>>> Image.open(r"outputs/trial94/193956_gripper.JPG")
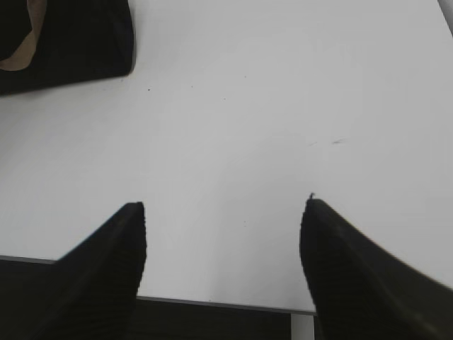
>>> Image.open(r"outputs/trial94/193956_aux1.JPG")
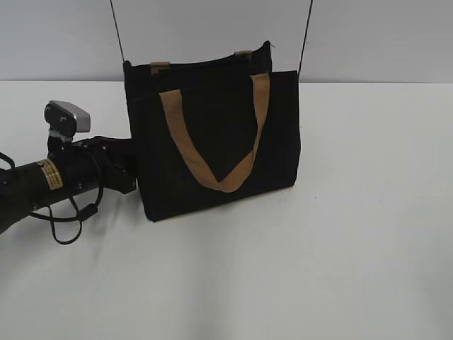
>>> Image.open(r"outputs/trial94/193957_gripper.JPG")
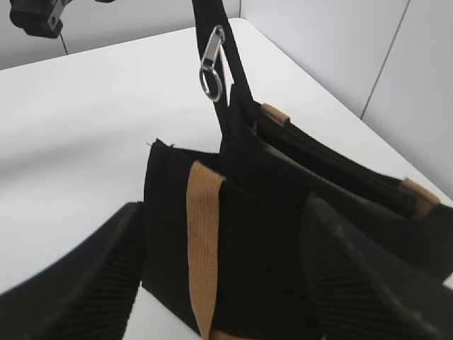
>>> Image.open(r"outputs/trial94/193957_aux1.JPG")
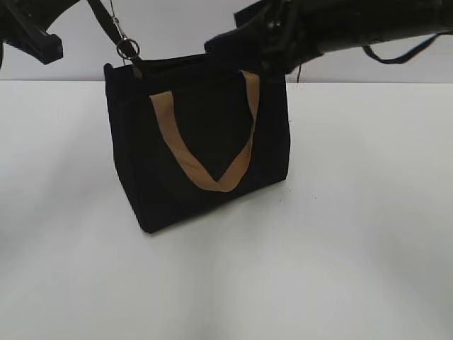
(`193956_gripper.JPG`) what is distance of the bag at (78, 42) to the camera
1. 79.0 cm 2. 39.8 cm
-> 2
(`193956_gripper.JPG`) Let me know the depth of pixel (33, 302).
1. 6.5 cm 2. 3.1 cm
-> 1
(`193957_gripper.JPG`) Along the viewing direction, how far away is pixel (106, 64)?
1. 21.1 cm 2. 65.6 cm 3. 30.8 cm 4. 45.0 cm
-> 2
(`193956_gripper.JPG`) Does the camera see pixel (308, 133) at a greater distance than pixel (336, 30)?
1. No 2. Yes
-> 1
